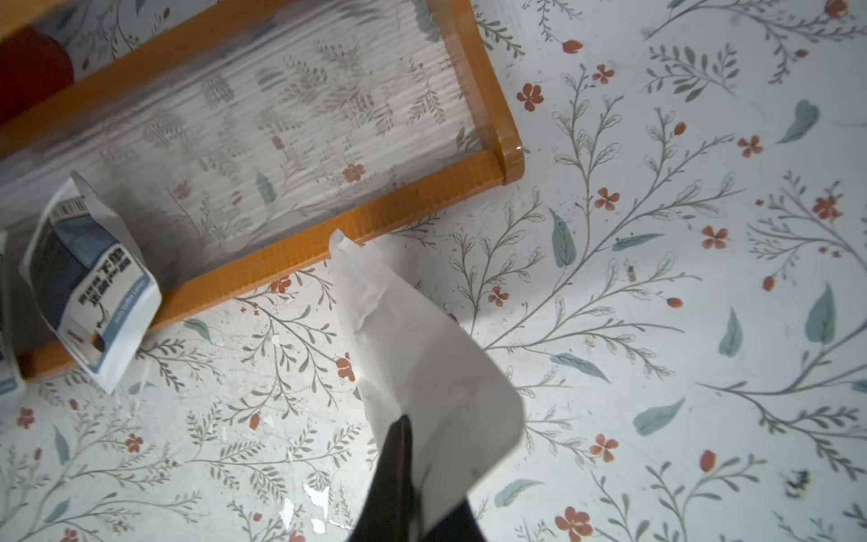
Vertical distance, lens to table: 203 millimeters
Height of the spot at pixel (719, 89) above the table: 0 millimeters
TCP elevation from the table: 106 millimeters
